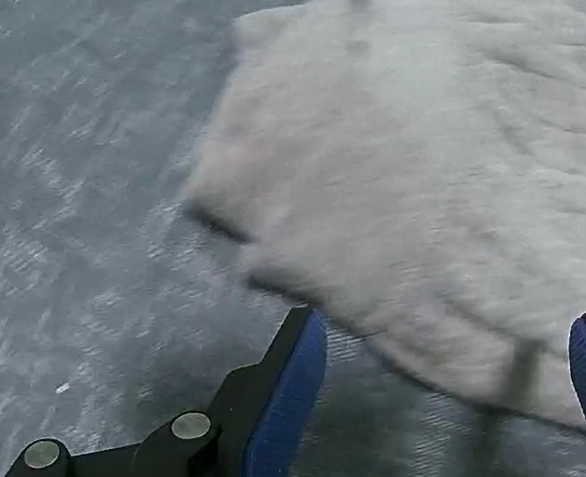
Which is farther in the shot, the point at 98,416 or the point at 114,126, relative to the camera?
the point at 114,126

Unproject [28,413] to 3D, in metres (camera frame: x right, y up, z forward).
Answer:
(-0.087, -0.056, 0.149)

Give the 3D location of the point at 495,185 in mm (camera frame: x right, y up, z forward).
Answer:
(61, 16, 154)

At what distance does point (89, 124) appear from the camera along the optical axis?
0.186m

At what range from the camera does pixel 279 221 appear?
0.529 feet

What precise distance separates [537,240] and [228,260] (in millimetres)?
98

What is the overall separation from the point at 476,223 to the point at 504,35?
8.0 cm

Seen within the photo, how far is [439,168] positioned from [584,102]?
0.072 m

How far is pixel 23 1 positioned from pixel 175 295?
149 mm

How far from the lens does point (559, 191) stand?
0.160 meters

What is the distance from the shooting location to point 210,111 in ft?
0.636

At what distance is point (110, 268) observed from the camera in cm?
16.9

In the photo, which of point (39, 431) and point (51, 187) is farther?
point (51, 187)

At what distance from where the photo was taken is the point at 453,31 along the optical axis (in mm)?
175

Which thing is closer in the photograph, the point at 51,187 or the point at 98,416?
the point at 98,416

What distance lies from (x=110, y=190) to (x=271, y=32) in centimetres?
8.8

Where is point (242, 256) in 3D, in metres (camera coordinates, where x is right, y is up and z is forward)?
(-0.017, -0.006, 0.177)

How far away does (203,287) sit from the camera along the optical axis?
17.2 centimetres

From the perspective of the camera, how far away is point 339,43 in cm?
16.9

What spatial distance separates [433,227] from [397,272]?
1.7cm

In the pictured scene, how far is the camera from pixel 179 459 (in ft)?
0.249
